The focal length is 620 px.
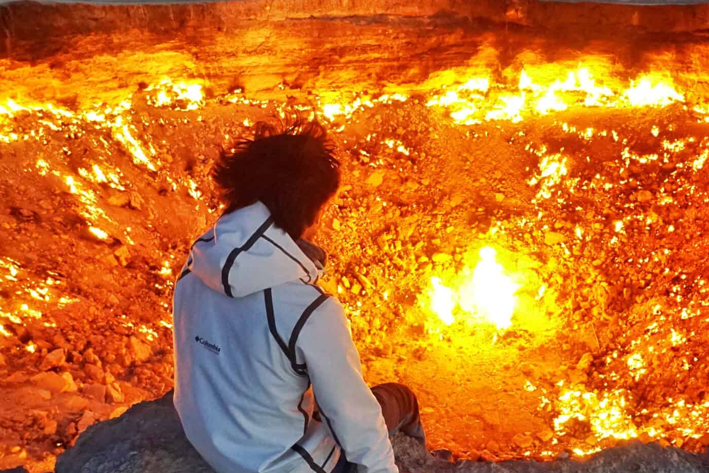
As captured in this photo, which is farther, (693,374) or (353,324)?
(353,324)

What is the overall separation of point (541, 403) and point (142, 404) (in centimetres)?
377

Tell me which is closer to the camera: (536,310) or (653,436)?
(653,436)

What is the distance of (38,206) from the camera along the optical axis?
5.93m

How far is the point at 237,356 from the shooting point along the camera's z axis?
1.96 meters

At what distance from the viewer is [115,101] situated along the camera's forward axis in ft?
20.5

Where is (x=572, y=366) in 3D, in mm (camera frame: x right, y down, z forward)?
(2137, 1271, 5887)

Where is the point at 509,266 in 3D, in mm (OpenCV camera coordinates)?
(1733, 333, 6738)

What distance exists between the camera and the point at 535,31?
6.20 m

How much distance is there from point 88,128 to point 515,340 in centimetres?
462

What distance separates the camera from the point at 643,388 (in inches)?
207

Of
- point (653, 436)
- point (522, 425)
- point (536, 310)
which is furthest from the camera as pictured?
point (536, 310)

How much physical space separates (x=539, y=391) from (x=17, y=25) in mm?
5441

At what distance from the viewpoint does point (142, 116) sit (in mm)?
6398

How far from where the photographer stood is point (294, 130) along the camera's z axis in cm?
203

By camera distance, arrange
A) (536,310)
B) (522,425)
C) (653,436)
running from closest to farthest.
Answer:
1. (653,436)
2. (522,425)
3. (536,310)

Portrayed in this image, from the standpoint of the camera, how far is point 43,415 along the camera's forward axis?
16.3 feet

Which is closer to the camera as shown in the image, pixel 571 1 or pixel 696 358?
pixel 696 358

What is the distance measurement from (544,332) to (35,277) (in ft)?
15.6

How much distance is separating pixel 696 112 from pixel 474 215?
101 inches

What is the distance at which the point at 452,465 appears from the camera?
8.49 feet

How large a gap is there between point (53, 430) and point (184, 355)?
3303mm

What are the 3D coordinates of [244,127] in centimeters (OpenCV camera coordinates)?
(-109, -113, 661)
